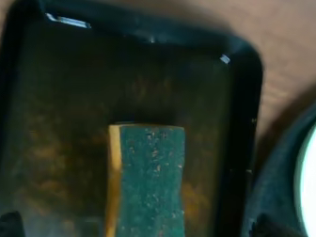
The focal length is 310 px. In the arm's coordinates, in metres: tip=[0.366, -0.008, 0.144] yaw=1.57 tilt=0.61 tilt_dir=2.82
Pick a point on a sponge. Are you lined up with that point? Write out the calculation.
Sponge: at (146, 185)
Going straight down, the gripper lands at: (97, 186)
Error right in the image ≈ 0.032 m
Error up in the image ≈ 0.003 m
Image right, in the arm's axes = (cos(yaw), sin(yaw)) = (cos(1.57), sin(1.57)) = (0.001, 1.000)
Image up, in the arm's axes = (-sin(yaw), cos(yaw)) = (-1.000, 0.001)
Move = error right × image right + error up × image up = 0.032 × (0.001, 1.000) + 0.003 × (-1.000, 0.001) = (-0.003, 0.032) m
Target = tip + move = (0.366, -0.008) + (-0.003, 0.032) = (0.363, 0.024) m
Length of the move = √((-0.003)² + 0.032²) = 0.032 m
Lined up (within 0.02 m)? 0.032 ≥ 0.02, so no
